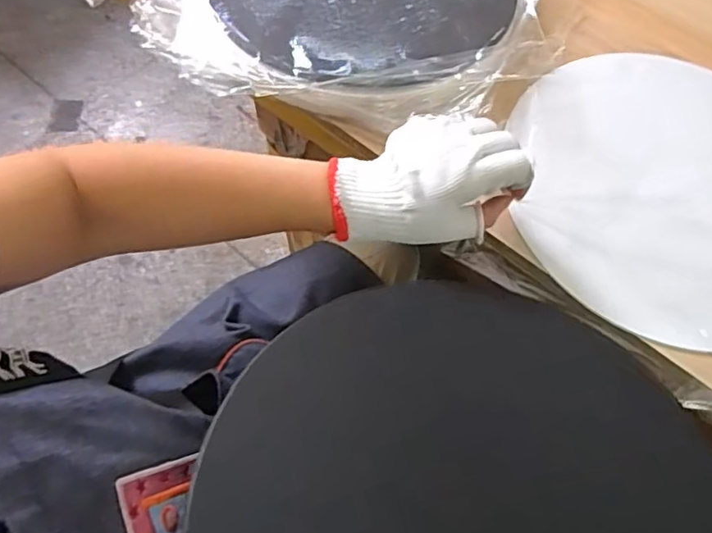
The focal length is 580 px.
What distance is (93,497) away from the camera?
0.881ft

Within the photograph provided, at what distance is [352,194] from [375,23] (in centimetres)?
20.9

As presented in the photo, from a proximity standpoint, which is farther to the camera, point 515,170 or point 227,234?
point 227,234

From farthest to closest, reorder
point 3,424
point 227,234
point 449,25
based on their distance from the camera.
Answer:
point 449,25 → point 227,234 → point 3,424

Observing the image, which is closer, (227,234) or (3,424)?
(3,424)

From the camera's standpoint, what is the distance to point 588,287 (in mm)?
446

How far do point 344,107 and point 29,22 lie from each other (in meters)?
1.543

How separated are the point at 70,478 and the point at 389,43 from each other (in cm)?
41.2

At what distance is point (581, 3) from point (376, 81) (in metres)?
0.270

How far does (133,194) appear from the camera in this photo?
15.50 inches

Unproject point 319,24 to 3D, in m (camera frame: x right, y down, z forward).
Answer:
(-0.033, -0.225, 0.518)

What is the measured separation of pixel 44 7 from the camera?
162.4 cm

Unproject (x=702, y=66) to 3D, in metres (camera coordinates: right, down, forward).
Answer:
(0.358, -0.206, 0.555)

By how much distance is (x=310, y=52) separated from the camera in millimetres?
503

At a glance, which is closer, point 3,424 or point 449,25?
point 3,424

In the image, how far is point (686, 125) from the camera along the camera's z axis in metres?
0.515

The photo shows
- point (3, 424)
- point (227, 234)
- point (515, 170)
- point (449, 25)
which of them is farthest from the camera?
point (449, 25)

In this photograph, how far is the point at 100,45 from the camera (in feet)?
5.198

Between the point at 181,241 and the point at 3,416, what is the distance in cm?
18.9

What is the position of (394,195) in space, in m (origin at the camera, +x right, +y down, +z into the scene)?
(0.027, -0.051, 0.401)

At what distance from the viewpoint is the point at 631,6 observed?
59.1cm

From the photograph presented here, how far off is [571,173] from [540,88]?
97 mm

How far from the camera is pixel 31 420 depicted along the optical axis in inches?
10.57
